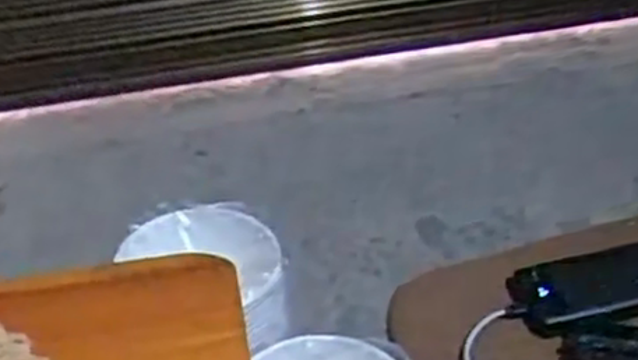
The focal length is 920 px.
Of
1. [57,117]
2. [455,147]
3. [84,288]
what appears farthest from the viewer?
[57,117]

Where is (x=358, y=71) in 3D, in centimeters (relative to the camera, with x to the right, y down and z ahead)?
(7.7, -21.3, 182.0)

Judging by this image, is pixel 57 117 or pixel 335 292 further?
pixel 57 117

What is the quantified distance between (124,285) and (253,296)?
372 millimetres

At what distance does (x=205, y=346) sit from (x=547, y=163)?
3.949 ft

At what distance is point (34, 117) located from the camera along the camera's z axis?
1770 mm

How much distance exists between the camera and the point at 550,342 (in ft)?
2.748

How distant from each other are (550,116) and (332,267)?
1.730 feet

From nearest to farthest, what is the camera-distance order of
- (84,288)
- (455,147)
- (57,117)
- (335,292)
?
(84,288) → (335,292) → (455,147) → (57,117)

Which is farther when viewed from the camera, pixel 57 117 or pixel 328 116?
pixel 57 117

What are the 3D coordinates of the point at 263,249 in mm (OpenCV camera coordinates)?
(-56, 69, 918)

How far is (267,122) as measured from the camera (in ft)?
5.026

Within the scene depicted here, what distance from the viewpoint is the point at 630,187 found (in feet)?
5.201

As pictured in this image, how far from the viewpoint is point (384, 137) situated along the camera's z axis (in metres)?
1.566

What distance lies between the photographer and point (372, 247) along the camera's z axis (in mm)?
1461

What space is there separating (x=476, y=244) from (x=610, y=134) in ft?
1.101

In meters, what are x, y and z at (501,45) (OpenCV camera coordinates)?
(0.373, -0.275, 1.885)

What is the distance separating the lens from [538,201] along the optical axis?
156.5 centimetres

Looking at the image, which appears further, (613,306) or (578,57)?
(578,57)

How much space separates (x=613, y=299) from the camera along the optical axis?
2.837 ft

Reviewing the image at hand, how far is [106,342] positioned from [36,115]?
137.2 centimetres

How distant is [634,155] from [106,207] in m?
0.905

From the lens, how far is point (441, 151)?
1.590 m
